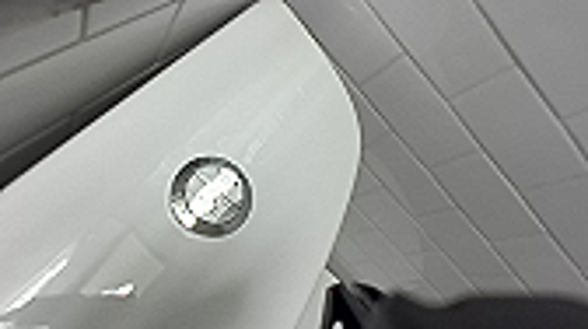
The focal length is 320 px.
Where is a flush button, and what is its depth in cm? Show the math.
Pixel: (211, 194)
Opposite edges: (169, 197), (250, 197)
Size in pixels = 250 − 169 = 81 px
Physical size ≈ 5.8 cm
Depth = focal length × physical size ÷ size in pixels = 320 × 5.8 ÷ 81 = 22.9 cm
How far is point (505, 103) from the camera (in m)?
0.341
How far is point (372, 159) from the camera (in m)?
0.479
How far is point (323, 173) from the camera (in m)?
0.293
